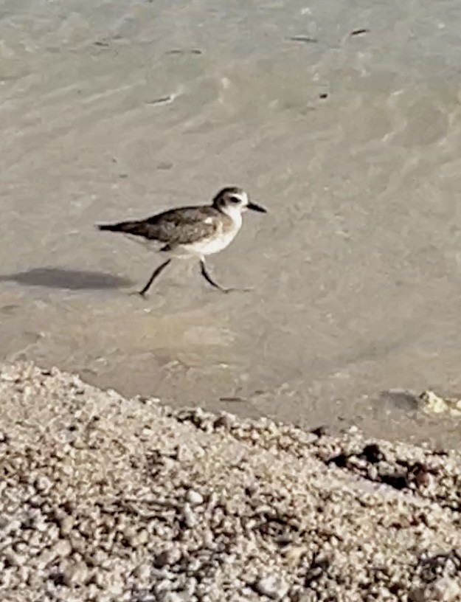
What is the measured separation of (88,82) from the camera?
13000mm

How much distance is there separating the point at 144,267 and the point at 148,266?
3cm

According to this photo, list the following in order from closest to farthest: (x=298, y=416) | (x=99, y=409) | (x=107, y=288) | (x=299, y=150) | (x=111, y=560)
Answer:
1. (x=111, y=560)
2. (x=99, y=409)
3. (x=298, y=416)
4. (x=107, y=288)
5. (x=299, y=150)

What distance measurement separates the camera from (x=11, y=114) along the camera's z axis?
1215 cm

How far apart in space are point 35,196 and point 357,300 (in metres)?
2.61

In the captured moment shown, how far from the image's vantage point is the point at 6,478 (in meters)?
5.60

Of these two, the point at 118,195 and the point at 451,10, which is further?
the point at 451,10

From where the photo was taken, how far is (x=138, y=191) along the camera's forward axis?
10.8 m

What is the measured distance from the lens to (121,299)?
9203mm

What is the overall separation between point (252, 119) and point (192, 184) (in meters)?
1.55

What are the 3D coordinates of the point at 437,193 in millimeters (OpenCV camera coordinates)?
(1429, -742, 10750)

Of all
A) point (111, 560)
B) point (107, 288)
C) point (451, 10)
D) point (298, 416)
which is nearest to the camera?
point (111, 560)

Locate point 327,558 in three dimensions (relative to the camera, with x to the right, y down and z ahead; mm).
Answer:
(318, 847, 5121)

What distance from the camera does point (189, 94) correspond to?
12.8 metres

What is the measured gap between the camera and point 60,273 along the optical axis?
947 cm

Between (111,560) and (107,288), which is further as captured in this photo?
(107,288)

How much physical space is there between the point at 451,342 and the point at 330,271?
1121 millimetres

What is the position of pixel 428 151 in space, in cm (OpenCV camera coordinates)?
(148, -111, 1158)

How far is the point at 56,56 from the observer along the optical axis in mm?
13523

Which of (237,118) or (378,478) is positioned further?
(237,118)

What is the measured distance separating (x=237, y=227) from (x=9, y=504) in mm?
4275

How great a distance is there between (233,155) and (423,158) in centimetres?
139

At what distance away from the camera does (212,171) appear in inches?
438
